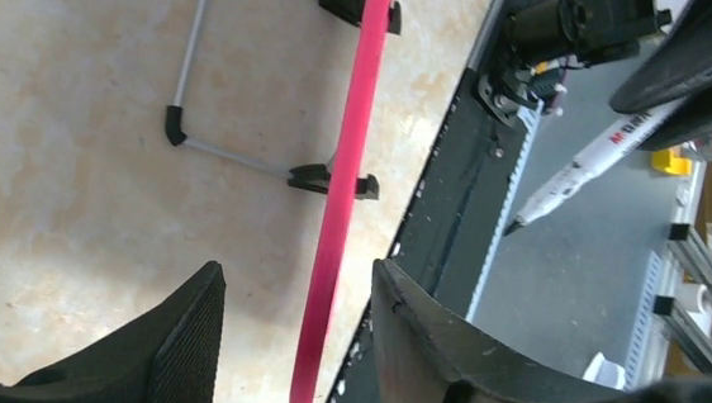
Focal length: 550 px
pixel (574,237) camera distance: 69.6 cm
camera range to pixel (271,326): 39.8 cm
farther from viewpoint pixel (241,10) vs pixel (435,340): Pixel (241,10)
3D distance between pixel (558,222) and pixel (241,10): 45.5 cm
3D dist pixel (435,340) to pixel (684,136): 14.0 cm
more distant of pixel (558,222) / pixel (684,136): Pixel (558,222)
lens-to-pixel (308,128) distance: 42.6 cm
direct distance pixel (574,237)–pixel (308,128): 41.7 cm
